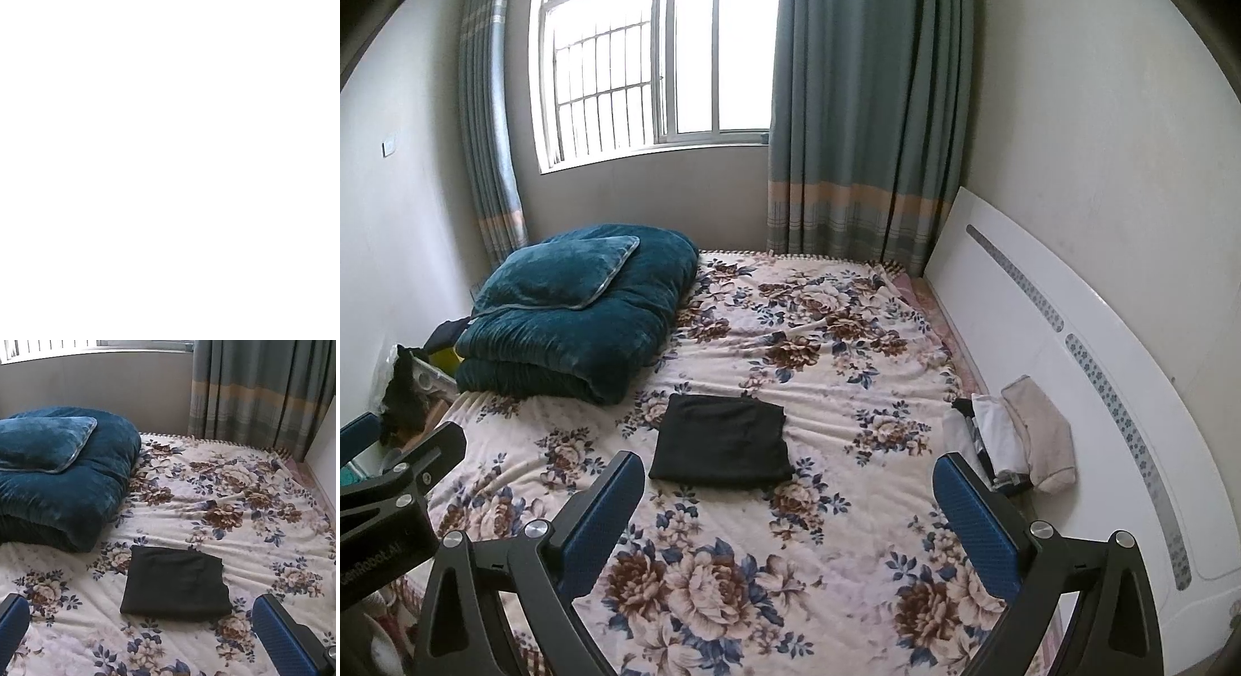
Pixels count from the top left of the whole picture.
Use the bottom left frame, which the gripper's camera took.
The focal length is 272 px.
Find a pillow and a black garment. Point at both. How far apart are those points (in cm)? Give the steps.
Pillow: pixel (23, 445), depth ≈ 97.8 cm
Black garment: pixel (176, 584), depth ≈ 78.4 cm
Gap across the image ≈ 73.9 cm
Depth gap = 97.8 − 78.4 = 19.4 cm
Distance = √(gap across the image² + depth gap²) = √(73.9² + 19.4²) = 76.4 cm
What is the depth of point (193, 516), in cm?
102.0
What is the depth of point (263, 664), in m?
0.605
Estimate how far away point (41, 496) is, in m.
0.813
